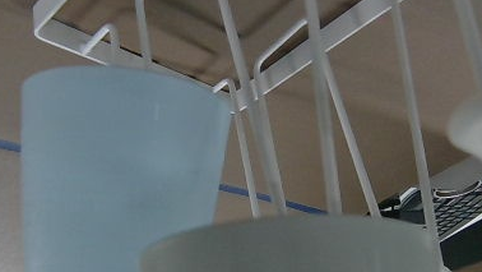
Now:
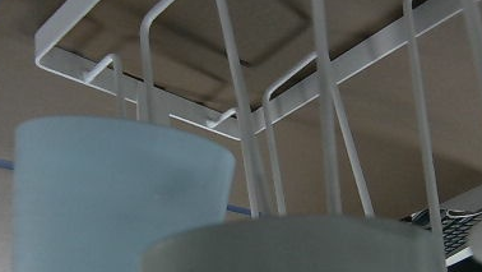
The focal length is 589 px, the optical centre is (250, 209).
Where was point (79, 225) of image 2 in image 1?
[88, 167]
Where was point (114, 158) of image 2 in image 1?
[118, 104]
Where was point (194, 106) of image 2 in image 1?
[187, 80]
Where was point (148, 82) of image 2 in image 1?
[145, 46]
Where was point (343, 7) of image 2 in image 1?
out of view
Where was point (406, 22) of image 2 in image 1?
out of view
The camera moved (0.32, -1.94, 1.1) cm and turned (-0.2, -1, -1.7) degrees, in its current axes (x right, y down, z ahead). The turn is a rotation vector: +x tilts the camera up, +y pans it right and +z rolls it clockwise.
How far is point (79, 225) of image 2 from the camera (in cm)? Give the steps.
Match in image 1: (88, 167)
Lens distortion: small
With the camera's turn undone = (88, 167) rotated by (0.2, 1, 1.7) degrees = (100, 161)
Disparity in y = 161 - 225 = -64 px
Pixels from centre = 161 - 209 = -48 px
Depth = (focal length * move down - pixels from centre * move ahead) / disparity = (589 * (-1.94) - (-48) * 1.1) / (-64) = (-1142.66 - (-52.8)) / (-64) = -1089.86 / (-64) = 17.0 cm
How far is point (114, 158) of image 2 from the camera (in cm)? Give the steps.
Match in image 1: (118, 104)
Lens distortion: small
With the camera's turn undone = (118, 104) rotated by (0.2, 1, 1.7) degrees = (132, 99)
Disparity in y = 99 - 158 = -59 px
Pixels from centre = 99 - 209 = -110 px
Depth = (focal length * move down - pixels from centre * move ahead) / disparity = (589 * (-1.94) - (-110) * 1.1) / (-59) = (-1142.66 - (-121)) / (-59) = -1021.66 / (-59) = 17.3 cm
